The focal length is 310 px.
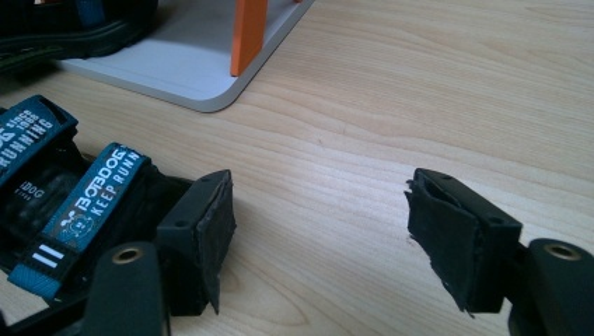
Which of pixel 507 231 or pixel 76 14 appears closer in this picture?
pixel 507 231

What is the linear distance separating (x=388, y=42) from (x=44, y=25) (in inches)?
11.74

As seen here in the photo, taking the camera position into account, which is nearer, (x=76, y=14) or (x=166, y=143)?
(x=166, y=143)

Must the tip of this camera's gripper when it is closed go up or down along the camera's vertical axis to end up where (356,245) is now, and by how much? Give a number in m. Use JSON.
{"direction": "down", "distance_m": 0.035}

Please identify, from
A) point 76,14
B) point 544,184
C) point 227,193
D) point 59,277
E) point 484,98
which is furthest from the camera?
point 76,14

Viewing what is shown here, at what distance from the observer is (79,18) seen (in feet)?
0.880

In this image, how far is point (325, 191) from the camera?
0.602 ft

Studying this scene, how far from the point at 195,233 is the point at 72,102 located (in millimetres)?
270

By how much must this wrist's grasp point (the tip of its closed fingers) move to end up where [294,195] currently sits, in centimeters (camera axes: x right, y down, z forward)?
(-1.0, 1.0, 7.2)

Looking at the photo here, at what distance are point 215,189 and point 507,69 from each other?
9.08 inches

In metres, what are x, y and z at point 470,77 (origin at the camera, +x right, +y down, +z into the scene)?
(0.124, -0.065, 0.217)

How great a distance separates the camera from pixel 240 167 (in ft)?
0.660

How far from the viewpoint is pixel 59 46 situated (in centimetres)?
26.9

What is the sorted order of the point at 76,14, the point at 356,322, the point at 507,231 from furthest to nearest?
the point at 76,14 > the point at 356,322 > the point at 507,231

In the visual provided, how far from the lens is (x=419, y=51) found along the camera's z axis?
0.239 metres

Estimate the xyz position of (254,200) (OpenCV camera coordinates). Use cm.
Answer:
(-2.6, 2.0, 18.6)

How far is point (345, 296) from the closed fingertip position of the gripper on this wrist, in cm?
7.1

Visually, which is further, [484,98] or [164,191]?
[484,98]

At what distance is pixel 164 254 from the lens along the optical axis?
0.222 ft

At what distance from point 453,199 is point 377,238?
3.51 inches

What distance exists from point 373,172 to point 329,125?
0.154 feet

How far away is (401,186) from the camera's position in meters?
0.178

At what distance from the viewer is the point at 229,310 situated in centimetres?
15.4

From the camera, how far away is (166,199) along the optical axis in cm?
15.0

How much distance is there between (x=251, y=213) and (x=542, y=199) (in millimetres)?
161

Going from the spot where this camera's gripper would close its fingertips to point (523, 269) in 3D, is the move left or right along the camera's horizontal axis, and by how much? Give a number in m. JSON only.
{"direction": "right", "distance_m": 0.039}

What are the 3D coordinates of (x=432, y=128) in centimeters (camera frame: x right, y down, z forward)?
(8.8, -2.6, 19.8)
